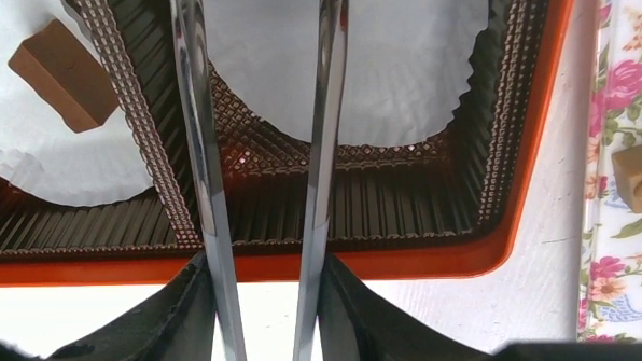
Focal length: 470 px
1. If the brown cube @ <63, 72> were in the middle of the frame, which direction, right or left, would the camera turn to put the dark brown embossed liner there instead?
Right
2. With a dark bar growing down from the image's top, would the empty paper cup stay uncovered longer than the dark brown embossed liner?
No
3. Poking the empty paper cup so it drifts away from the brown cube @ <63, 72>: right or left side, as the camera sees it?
Left
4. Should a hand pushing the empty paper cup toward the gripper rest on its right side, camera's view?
Yes
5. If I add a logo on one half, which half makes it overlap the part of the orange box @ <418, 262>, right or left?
Right
